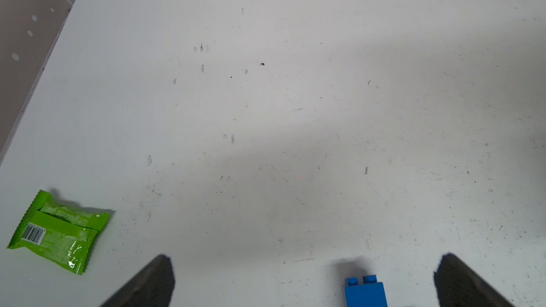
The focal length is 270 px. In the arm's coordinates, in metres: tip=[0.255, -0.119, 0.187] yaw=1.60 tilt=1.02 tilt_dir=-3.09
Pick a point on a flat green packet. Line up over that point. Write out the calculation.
Flat green packet: at (59, 232)
Going straight down, the gripper lands at: (309, 281)
Offset right in the picture ~ -0.247 m
Offset up in the picture ~ 0.038 m
Picture right, in the arm's axes = (cos(yaw), sin(yaw)) = (cos(1.60), sin(1.60)) = (-0.029, 1.000)
Picture up, in the arm's axes = (-sin(yaw), cos(yaw)) = (-1.000, -0.029)
Move = offset right * picture right + offset up * picture up = -0.247 * (-0.029, 1.000) + 0.038 * (-1.000, -0.029) = (-0.031, -0.248) m
Target = tip + move = (0.255, -0.119) + (-0.031, -0.248) = (0.224, -0.367) m
Length of the move = sqrt((-0.031)**2 + (-0.248)**2) = 0.250 m
Lined up to begin with (within 0.02 m)? 0.250 >= 0.02, so no
